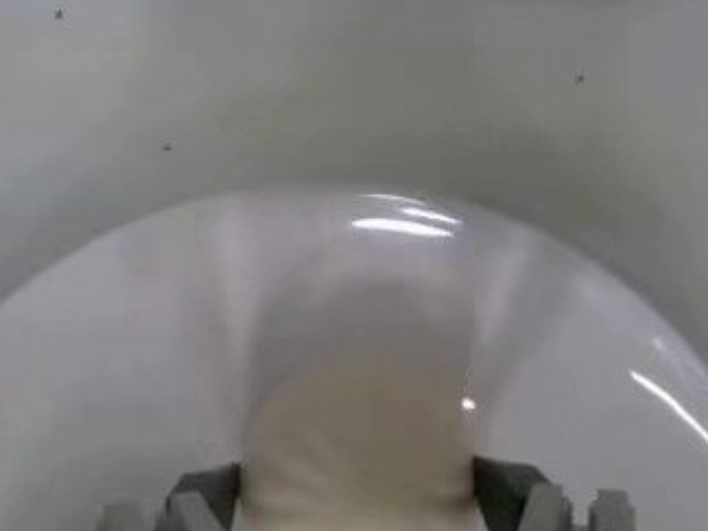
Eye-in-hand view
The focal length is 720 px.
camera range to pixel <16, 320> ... 215 millimeters.
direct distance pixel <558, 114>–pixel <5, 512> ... 234 millimeters.
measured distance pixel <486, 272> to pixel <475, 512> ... 78 millimeters.
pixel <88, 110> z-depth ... 254 millimeters.
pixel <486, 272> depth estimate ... 239 millimeters.
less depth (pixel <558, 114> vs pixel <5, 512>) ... Pixel <5, 512>.
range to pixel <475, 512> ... 226 millimeters.
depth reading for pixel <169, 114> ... 257 millimeters.
